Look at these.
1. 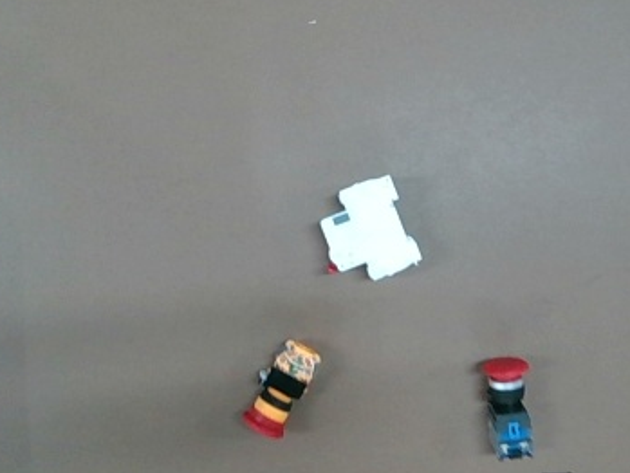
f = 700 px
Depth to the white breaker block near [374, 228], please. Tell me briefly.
About 559 mm from the camera.
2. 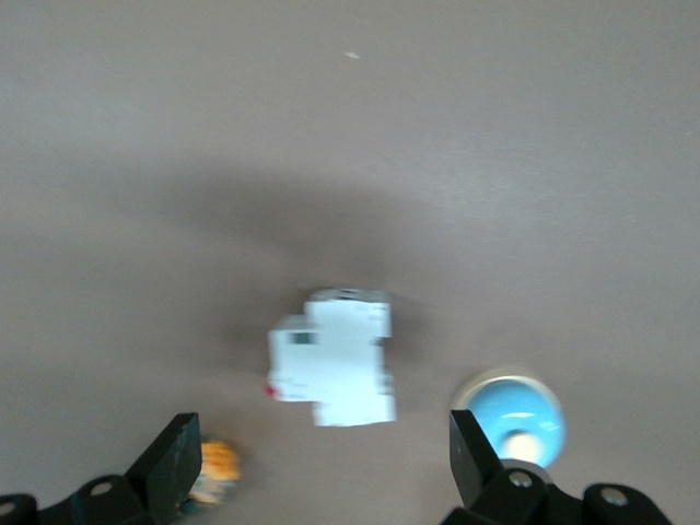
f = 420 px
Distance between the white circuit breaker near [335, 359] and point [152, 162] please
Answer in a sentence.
They're about 170 mm apart.
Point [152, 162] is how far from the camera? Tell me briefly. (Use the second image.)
Depth: 270 mm.
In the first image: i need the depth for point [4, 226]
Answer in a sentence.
It's roughly 616 mm from the lens.
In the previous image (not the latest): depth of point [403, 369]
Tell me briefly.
Roughly 595 mm.
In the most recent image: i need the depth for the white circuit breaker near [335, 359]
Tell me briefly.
Somewhere near 246 mm.
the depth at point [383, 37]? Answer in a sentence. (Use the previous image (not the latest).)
The camera is 587 mm from point [383, 37].
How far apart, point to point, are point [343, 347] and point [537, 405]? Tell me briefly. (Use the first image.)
Estimated: 174 mm.
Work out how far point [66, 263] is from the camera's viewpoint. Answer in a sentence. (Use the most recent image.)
The depth is 284 mm.
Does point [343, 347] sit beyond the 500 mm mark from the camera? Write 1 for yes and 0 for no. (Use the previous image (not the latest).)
1
